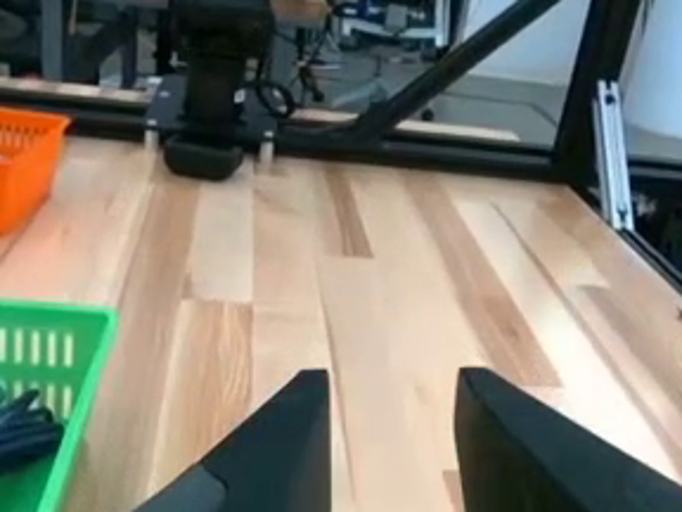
<question>Is the spot at [304, 401] farther from the camera than the spot at [642, 489]? (Y/N)</question>
<answer>Y.</answer>
<question>Do you think the spot at [455, 150] or the spot at [533, 79] is closer to the camera?</question>
<answer>Pretty sure it's the spot at [455, 150].</answer>
<question>Compare the depth of the spot at [557, 316] and the spot at [207, 55]. Which is farther?</question>
<answer>The spot at [207, 55], it's more distant.</answer>
<question>Distance of the spot at [133, 41] from the lens in centimetres?</question>
<answer>It's 320 cm away.</answer>
<question>Estimate the distance that separates the spot at [133, 41] and the spot at [557, 316]. Measure in centimetres.</question>
<answer>Around 302 cm.</answer>
